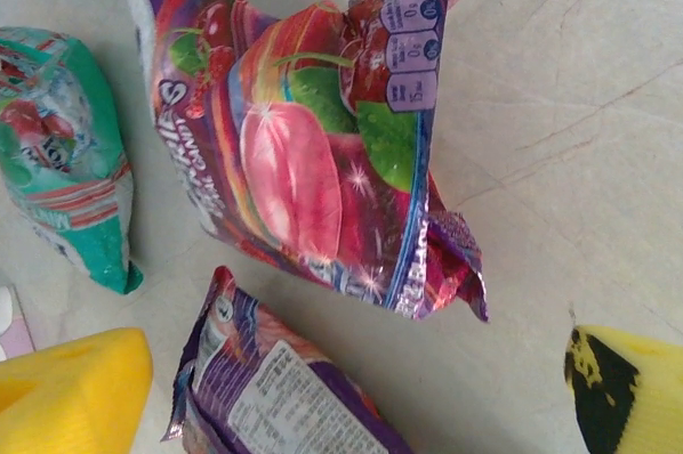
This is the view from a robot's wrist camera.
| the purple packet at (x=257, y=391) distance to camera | 17.7 centimetres |
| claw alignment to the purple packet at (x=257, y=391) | 3.8 centimetres to the left / 8.1 centimetres down |
